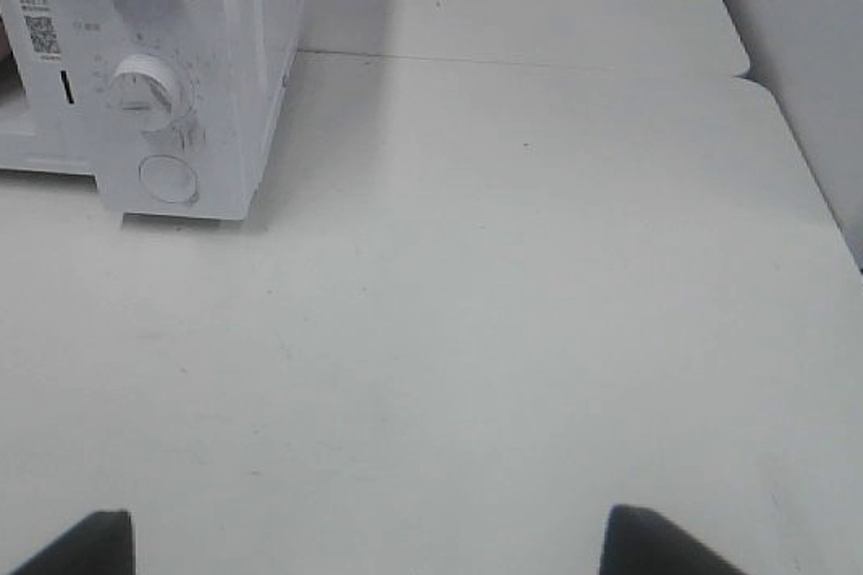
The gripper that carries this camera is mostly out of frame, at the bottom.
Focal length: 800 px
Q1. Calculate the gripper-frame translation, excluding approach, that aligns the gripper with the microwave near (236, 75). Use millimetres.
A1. Left: 65 millimeters and up: 58 millimeters.

